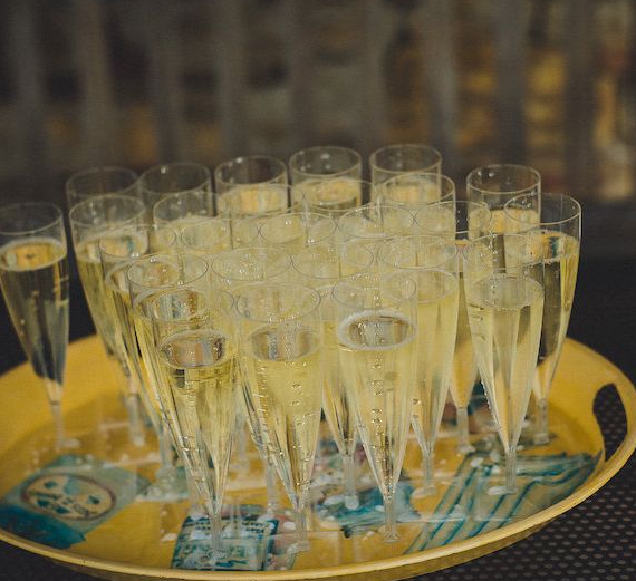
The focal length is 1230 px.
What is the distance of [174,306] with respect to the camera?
1055 mm

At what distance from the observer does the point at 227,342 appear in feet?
3.38

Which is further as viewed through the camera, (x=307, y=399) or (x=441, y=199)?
(x=441, y=199)

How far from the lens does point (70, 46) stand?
11.1 ft

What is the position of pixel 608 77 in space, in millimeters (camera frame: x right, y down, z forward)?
(794, -582, 3359)

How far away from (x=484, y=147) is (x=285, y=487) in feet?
7.99

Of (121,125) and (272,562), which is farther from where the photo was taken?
(121,125)

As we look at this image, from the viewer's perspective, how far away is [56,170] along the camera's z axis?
313 cm

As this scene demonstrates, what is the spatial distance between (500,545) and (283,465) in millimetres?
199

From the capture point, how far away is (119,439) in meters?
1.32

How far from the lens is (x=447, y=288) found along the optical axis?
42.1 inches

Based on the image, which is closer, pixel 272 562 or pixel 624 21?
pixel 272 562

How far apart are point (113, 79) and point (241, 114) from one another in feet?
1.97

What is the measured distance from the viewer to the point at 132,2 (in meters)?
3.36

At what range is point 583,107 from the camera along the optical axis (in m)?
2.99

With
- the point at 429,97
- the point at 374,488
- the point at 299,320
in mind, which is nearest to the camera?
the point at 299,320

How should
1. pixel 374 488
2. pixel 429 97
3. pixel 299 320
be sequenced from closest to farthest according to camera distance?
pixel 299 320
pixel 374 488
pixel 429 97

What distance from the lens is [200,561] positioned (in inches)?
42.3

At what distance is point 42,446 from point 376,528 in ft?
1.35

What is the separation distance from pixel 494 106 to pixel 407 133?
464 mm

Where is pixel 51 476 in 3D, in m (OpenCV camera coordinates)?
(-0.27, 0.19, 1.26)

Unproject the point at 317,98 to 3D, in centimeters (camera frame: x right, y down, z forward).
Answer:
(0, -54, 346)

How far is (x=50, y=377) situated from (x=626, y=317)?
66cm
